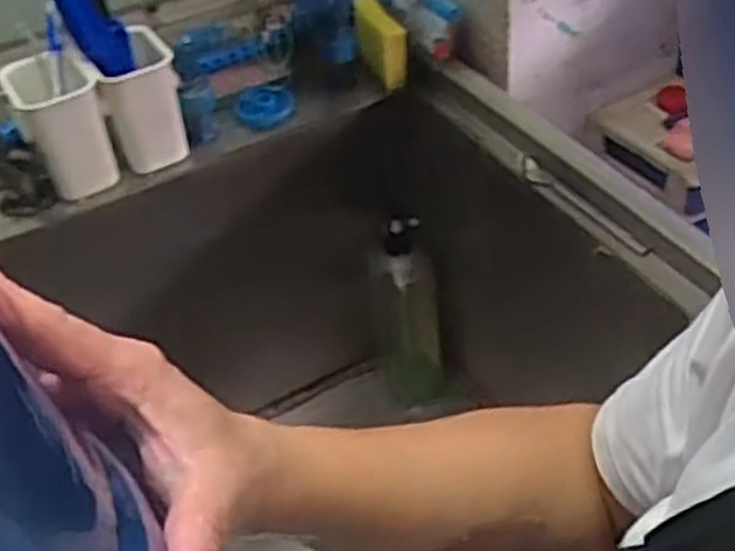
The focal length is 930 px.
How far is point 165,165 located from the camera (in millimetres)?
916

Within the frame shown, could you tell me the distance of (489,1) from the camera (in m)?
0.91

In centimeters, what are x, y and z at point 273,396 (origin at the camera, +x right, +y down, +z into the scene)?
(-11.4, 14.7, 114.3)

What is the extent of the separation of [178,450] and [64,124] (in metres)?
0.58

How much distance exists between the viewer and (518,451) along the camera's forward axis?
43.0 centimetres

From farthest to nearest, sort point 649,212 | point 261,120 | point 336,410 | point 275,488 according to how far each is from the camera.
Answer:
point 336,410 → point 261,120 → point 649,212 → point 275,488

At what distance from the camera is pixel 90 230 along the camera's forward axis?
902mm

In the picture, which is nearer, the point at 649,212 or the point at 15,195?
the point at 649,212

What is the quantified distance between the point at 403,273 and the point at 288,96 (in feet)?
0.74

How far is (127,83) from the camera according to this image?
2.727 feet

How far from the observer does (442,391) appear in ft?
3.99

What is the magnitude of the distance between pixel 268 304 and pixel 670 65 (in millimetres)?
528

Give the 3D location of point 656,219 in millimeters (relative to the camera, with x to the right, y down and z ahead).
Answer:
(239, -46, 763)

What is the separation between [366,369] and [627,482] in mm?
780

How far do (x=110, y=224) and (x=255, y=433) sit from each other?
0.59 metres

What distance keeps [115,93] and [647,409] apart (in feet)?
1.98

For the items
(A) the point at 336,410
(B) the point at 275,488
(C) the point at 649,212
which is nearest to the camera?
(B) the point at 275,488

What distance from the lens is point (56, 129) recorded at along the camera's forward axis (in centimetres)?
83.6

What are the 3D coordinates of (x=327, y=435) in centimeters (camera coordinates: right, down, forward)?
(-1.7, 6.8, 40.0)

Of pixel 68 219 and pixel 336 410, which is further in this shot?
pixel 336 410

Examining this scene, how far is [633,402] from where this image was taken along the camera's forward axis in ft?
1.32

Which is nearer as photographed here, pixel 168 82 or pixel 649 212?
pixel 649 212

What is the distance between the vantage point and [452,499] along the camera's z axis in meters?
0.41
